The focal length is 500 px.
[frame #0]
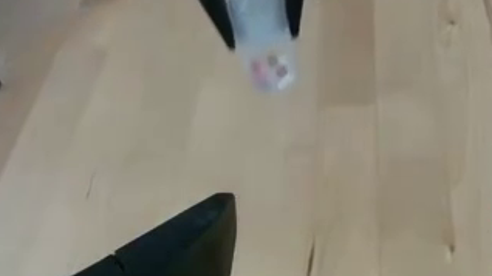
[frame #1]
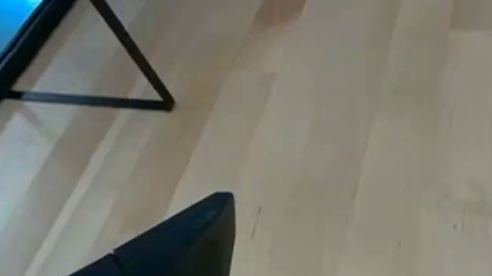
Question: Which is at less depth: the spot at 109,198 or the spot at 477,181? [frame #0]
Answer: the spot at 477,181

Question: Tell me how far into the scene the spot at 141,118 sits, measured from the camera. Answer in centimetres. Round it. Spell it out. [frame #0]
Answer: forty-one centimetres

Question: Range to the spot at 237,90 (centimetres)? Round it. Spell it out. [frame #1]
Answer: forty-five centimetres

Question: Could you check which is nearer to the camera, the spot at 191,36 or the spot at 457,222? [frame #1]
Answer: the spot at 457,222

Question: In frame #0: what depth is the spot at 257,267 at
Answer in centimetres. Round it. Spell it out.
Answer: thirty-two centimetres

